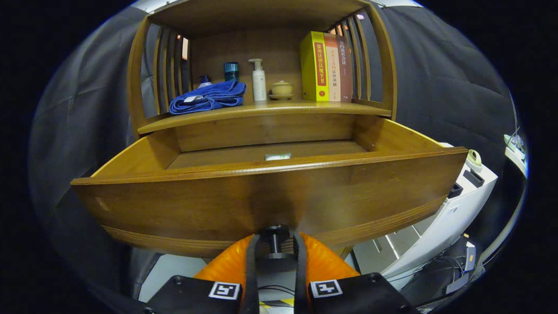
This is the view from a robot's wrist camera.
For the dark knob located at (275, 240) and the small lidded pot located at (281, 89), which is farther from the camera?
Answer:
the small lidded pot
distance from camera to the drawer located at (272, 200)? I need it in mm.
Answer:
approx. 125 millimeters
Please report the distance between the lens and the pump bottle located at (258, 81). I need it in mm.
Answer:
approx. 546 millimeters
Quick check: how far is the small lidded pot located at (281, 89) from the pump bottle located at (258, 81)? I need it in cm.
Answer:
approx. 9.4 centimeters
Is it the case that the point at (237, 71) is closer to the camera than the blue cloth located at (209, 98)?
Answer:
no
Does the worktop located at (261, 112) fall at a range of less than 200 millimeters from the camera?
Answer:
no
